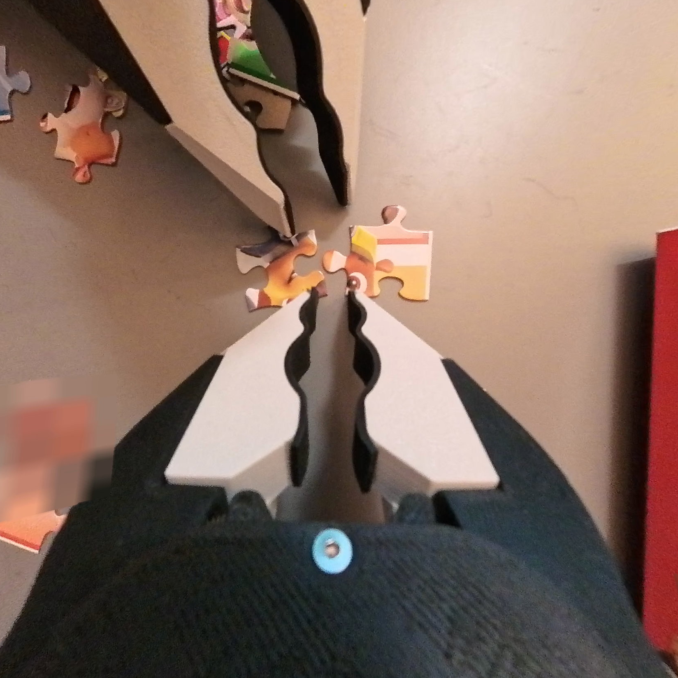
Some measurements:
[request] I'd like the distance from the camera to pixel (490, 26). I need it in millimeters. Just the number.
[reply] 149
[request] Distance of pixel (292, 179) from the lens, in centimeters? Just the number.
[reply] 15.6
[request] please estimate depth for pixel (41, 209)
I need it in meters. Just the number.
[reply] 0.163
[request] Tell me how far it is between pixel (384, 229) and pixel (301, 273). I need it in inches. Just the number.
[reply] 1.8
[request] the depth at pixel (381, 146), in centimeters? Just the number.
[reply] 15.3
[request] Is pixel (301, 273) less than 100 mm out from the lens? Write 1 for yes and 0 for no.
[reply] 0
